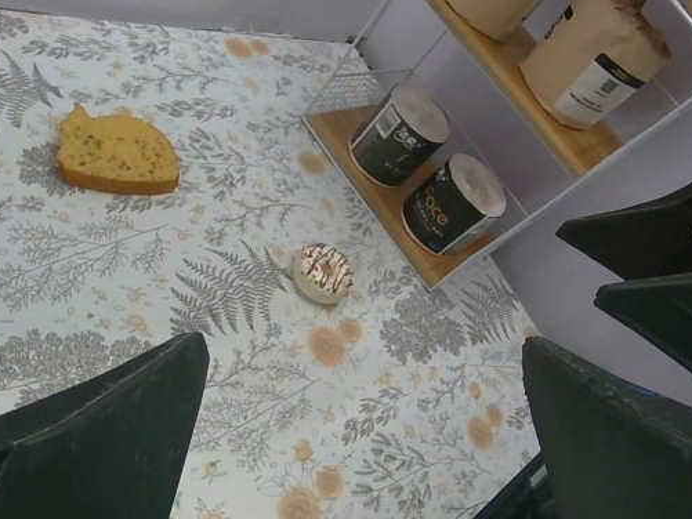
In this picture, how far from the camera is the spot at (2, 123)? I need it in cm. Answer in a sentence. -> It's about 51.6 cm away.
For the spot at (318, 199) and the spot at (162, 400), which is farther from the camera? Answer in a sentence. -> The spot at (318, 199) is deeper.
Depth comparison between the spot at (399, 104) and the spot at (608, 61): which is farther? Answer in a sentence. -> The spot at (399, 104) is further away.
